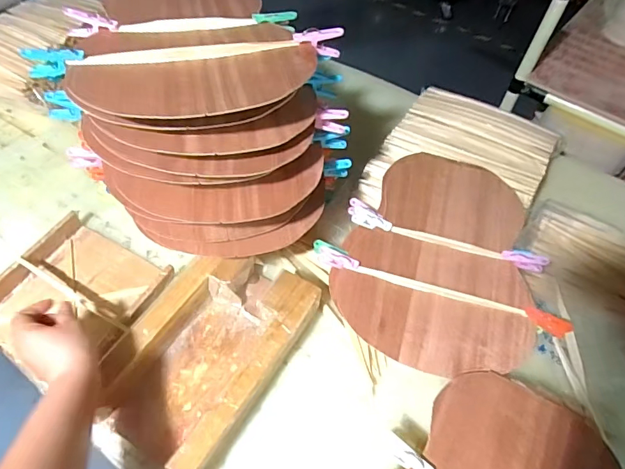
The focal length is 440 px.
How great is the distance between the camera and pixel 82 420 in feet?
1.28

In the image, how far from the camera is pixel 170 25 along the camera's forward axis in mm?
509

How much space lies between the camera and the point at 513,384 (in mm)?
523

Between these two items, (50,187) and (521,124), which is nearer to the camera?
(50,187)

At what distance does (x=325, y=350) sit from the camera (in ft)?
1.92

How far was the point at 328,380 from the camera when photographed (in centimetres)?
56.4

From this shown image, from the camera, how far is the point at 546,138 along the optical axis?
78.3 cm

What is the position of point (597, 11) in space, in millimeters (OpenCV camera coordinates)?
(797, -626, 1288)

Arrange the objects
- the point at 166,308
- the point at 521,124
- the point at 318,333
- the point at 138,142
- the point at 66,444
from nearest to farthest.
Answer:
the point at 66,444, the point at 138,142, the point at 166,308, the point at 318,333, the point at 521,124

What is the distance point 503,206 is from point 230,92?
442 millimetres

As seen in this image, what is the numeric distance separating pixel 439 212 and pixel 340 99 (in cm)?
38.3

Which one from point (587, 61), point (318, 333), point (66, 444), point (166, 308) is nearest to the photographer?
point (66, 444)

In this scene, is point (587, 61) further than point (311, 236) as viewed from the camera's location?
Yes

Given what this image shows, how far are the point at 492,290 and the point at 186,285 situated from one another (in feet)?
1.33

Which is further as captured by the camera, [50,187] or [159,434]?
[50,187]

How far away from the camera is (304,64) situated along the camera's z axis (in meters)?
0.46

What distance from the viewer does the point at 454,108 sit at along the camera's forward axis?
0.83 metres

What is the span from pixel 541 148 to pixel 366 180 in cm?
30.7

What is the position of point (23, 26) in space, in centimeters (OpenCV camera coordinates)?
(-55.7, -40.1, 81.5)

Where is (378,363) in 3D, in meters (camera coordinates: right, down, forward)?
(0.085, 0.169, 0.581)

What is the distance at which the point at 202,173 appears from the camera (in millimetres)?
452

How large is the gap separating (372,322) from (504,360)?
16.4cm

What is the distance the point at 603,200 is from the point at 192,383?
768mm
